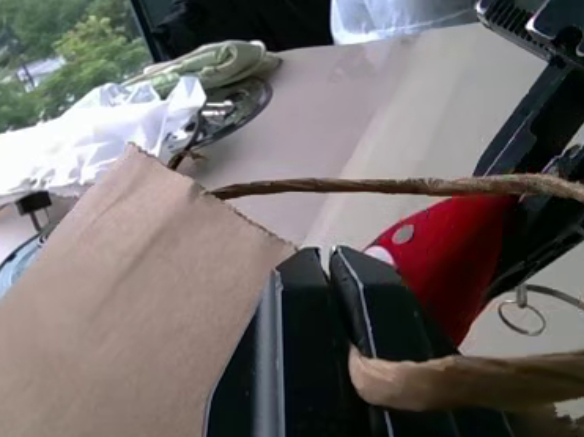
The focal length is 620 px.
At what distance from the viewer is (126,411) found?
0.383ft

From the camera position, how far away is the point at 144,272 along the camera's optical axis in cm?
13.6

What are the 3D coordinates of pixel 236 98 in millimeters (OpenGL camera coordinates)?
(-59, 128, -664)

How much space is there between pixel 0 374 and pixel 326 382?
11.4 cm

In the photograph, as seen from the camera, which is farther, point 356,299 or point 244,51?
point 244,51

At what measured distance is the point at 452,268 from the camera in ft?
0.429

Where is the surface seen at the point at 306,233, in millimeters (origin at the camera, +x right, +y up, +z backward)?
(9, -10, -403)

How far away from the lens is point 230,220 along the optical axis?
13.1 centimetres

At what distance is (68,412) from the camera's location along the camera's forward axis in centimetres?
12.5

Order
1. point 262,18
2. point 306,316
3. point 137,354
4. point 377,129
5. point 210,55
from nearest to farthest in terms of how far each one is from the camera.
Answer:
point 306,316, point 137,354, point 377,129, point 210,55, point 262,18

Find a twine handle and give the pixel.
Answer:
(526,370)

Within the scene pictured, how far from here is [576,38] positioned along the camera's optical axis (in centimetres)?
14.5

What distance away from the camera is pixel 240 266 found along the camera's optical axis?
0.122 meters

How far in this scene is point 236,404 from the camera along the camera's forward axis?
0.203 feet

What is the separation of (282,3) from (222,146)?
0.512 metres

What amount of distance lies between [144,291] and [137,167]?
0.042 metres

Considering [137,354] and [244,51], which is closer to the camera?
[137,354]

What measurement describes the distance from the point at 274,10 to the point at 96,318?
92.7cm
